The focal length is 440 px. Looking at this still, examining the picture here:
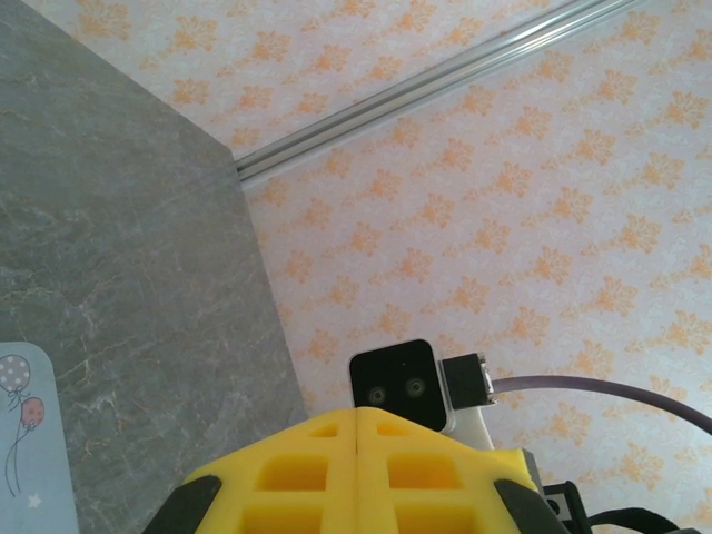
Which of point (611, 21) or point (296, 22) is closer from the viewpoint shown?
point (296, 22)

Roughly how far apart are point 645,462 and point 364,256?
0.477m

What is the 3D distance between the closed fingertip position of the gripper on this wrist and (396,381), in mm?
104

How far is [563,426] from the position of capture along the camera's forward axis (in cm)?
59.8

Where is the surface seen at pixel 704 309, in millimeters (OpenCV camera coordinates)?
(466, 55, 570)

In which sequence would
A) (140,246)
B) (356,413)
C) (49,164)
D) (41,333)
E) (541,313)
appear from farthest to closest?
(541,313)
(140,246)
(49,164)
(41,333)
(356,413)

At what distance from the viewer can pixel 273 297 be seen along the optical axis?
680 mm

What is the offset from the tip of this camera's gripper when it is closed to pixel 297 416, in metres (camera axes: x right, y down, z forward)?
(-0.075, 0.173, 0.517)

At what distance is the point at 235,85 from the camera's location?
59.7 cm

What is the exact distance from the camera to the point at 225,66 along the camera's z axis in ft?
1.831

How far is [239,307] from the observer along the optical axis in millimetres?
568

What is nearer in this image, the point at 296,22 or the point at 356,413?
the point at 356,413

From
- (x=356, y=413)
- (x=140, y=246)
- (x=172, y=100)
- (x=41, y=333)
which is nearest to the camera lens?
(x=356, y=413)

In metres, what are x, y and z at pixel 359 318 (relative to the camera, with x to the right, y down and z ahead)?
(0.015, 0.081, 0.700)

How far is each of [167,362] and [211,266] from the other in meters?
0.164

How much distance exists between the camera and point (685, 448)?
55.5 centimetres

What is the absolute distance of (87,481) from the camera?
0.289 meters

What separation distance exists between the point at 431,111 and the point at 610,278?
1.218ft

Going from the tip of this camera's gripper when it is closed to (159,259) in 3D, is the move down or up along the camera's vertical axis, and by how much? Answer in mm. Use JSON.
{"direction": "up", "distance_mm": 43}

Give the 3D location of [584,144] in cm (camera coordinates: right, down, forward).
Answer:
(34.5, -18.3, 64.0)

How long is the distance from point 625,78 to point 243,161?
24.14 inches

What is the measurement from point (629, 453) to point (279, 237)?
1.981 feet

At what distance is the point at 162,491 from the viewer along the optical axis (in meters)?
0.344

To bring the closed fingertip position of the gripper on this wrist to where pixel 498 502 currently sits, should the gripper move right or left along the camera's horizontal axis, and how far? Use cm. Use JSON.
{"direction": "right", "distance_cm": 1.9}

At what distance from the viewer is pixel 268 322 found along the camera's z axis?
63.5cm

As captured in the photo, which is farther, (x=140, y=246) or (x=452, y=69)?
(x=452, y=69)

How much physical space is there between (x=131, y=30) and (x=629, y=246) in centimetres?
67.8
